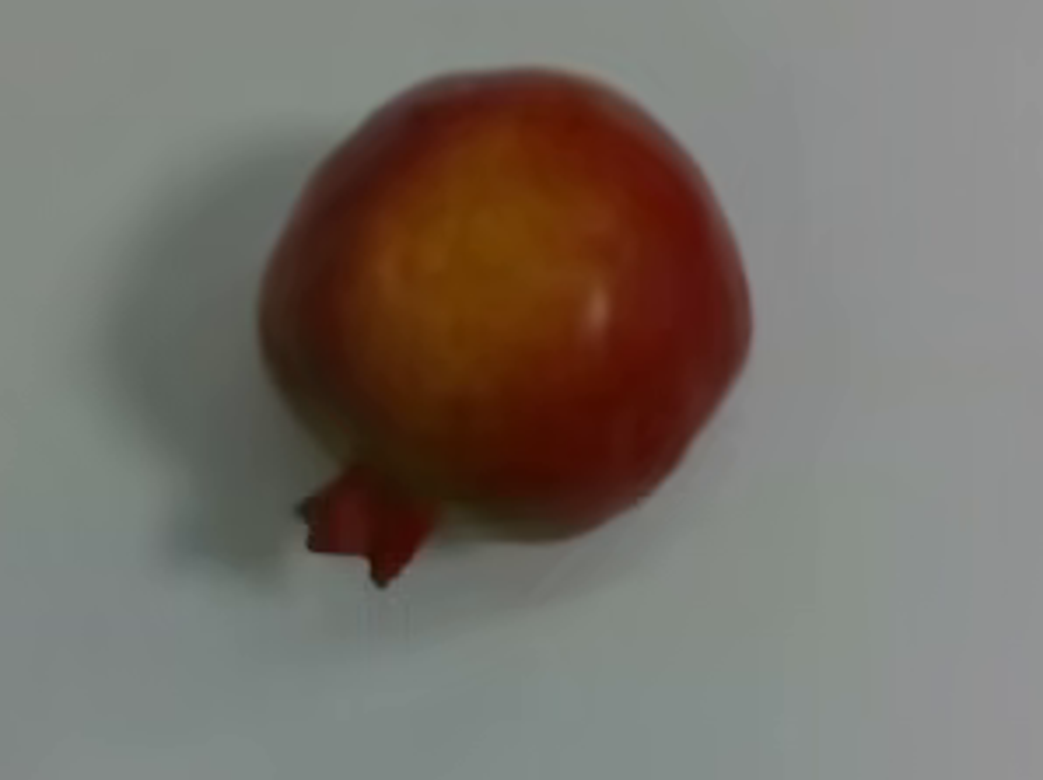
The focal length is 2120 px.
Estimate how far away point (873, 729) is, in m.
0.363
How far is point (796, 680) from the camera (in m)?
0.365
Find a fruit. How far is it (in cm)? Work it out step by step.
Location: (502, 309)
Edges: (270, 367), (734, 247)
Apparent size = √((734 − 270)² + (367 − 247)²) = 479 px
True size ≈ 7.6 cm
Distance = focal length × true size / apparent size = 2120 × 7.6 / 479 = 33.6 cm
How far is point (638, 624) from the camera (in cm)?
36.8
